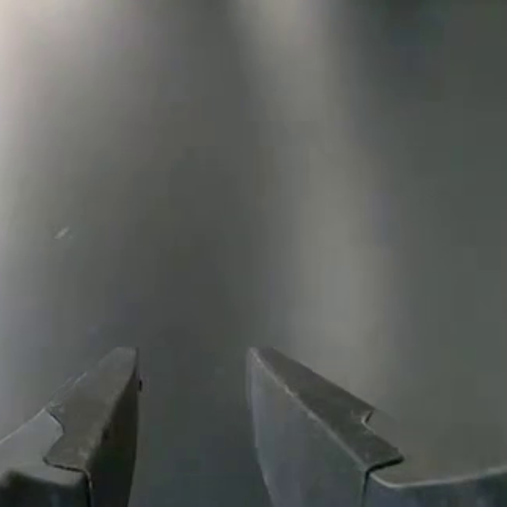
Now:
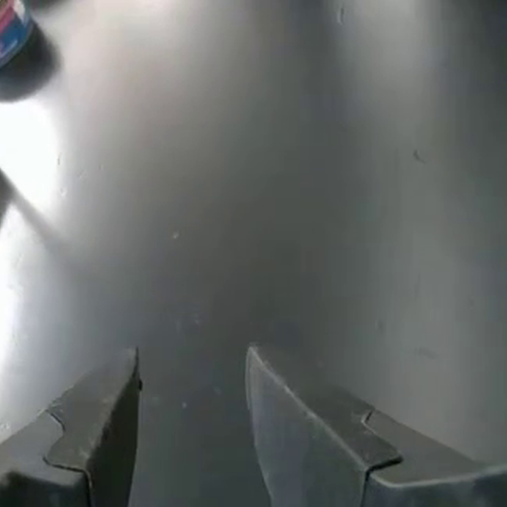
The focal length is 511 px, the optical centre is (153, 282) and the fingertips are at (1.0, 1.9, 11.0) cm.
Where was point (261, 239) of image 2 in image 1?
[159, 233]
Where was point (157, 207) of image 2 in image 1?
[46, 199]
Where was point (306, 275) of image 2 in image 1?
[211, 272]
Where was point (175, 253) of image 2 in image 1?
[69, 252]
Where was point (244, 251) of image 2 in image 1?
[142, 247]
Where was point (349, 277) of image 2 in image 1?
[255, 273]
